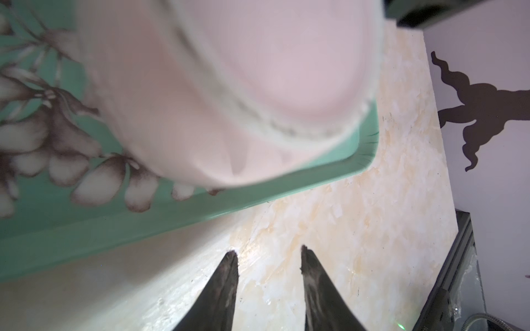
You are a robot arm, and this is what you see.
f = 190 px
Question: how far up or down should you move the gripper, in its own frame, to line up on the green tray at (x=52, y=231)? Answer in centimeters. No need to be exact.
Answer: 2 centimetres up.

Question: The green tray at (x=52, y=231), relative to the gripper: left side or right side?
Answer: Left.

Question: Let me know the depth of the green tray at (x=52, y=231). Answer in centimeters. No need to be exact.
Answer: 9 centimetres.

